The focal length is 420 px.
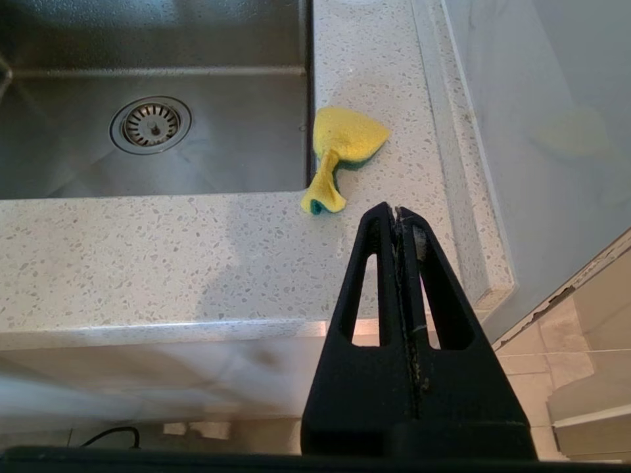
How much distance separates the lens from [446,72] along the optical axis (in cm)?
28.6

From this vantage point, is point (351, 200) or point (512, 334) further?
point (351, 200)

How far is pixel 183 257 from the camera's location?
0.245 m

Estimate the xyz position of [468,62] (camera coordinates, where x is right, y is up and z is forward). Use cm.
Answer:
(10.1, 11.4, 26.7)

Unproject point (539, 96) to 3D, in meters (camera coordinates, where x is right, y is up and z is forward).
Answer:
(0.104, 0.065, 0.185)

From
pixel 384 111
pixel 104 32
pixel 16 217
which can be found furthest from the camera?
pixel 104 32

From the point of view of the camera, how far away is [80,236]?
25.2 cm

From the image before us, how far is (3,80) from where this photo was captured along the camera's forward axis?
66.3 cm

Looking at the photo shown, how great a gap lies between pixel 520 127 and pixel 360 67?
0.192m

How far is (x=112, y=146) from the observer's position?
2.051ft

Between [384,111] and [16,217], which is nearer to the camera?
[16,217]

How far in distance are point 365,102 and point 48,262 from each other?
0.241m

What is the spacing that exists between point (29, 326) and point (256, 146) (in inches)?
17.08

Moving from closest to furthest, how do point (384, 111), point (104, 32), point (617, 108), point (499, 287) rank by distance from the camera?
point (617, 108), point (499, 287), point (384, 111), point (104, 32)

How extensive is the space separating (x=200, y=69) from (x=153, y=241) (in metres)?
0.488

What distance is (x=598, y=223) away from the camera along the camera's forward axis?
0.485ft

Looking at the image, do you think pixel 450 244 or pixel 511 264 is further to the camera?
pixel 450 244

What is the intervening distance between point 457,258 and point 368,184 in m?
0.077

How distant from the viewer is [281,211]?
0.262 metres

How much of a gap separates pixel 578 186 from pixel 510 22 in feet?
0.351

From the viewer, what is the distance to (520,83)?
203 millimetres

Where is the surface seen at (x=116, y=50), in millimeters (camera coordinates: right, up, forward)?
(-283, 265, 627)

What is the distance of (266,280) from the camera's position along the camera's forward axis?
23.8cm
